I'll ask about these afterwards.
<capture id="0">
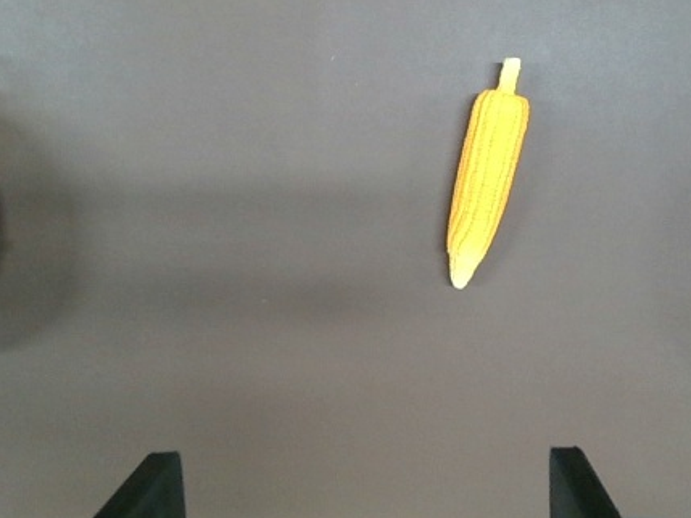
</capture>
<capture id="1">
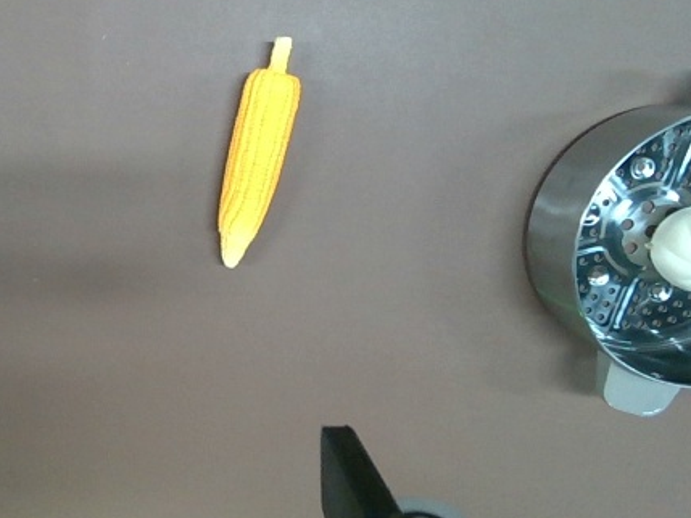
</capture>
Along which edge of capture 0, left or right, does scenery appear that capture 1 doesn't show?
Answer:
left
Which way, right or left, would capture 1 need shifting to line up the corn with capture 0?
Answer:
right
